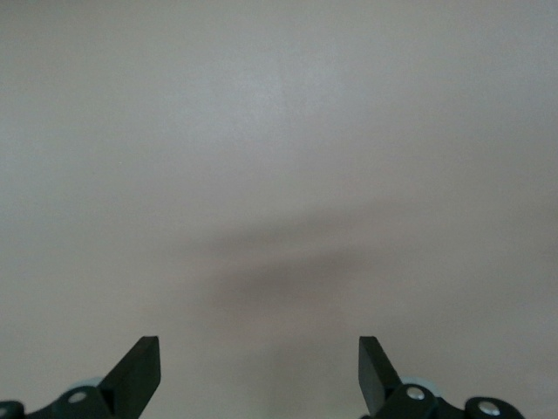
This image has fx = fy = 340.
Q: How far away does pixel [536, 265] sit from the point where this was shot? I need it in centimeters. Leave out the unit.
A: 56.9
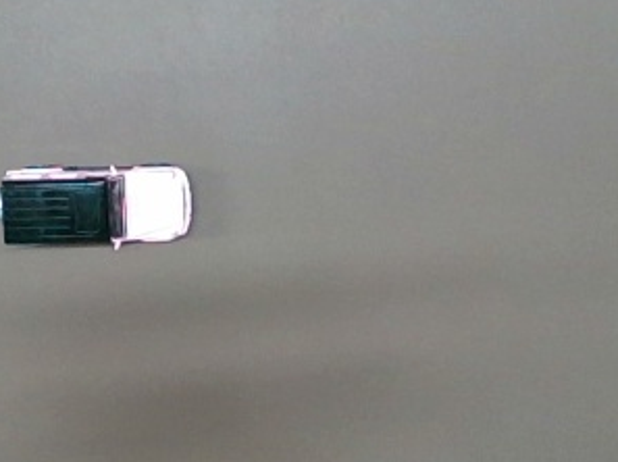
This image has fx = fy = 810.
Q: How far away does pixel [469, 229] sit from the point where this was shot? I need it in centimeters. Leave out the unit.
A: 58.9
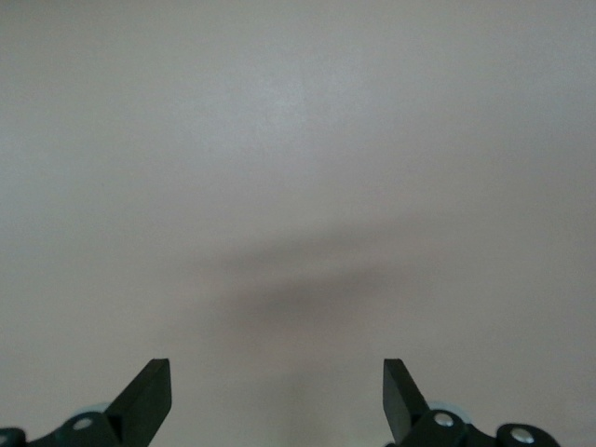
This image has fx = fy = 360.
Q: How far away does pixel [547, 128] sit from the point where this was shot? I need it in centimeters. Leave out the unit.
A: 52.4
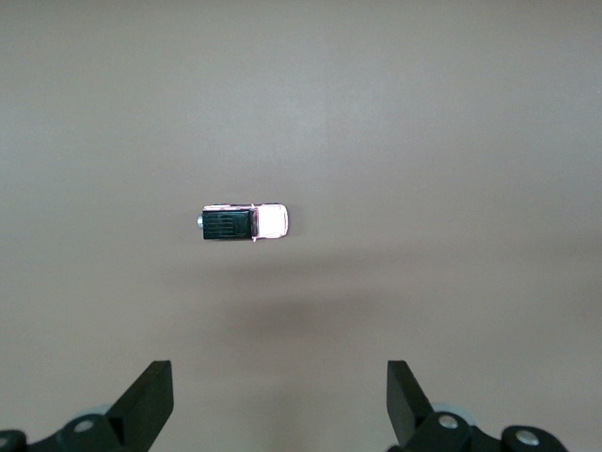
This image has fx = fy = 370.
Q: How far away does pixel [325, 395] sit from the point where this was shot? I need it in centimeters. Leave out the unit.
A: 61.5
